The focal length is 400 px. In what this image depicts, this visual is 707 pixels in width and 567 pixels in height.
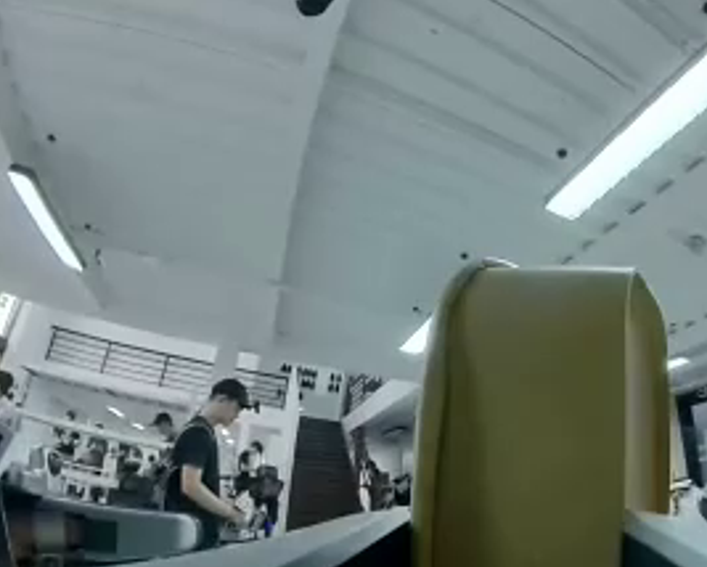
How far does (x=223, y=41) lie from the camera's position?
1.82 metres

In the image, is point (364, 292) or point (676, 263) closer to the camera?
point (676, 263)

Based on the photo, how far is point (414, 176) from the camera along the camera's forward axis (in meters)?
2.33

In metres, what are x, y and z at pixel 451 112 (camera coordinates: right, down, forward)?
(0.436, -0.851, 1.890)

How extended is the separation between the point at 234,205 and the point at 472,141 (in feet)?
5.44

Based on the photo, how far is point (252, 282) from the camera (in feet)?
11.99

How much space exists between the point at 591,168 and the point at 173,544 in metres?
1.80

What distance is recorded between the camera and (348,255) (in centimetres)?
320.9

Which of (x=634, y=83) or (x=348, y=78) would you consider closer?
(x=634, y=83)

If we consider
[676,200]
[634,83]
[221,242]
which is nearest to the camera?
[634,83]

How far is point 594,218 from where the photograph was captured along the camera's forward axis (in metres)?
2.24

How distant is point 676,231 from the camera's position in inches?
83.90

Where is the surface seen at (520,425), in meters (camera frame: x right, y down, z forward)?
(0.035, 0.031, 0.078)

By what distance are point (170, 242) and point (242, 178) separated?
1155 mm

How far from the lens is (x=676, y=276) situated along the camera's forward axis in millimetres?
2559

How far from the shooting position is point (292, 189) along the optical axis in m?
2.46

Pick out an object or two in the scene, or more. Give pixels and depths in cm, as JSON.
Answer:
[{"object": "container", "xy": [525, 531], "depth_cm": 7.1}]

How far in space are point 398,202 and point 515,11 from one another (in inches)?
53.66
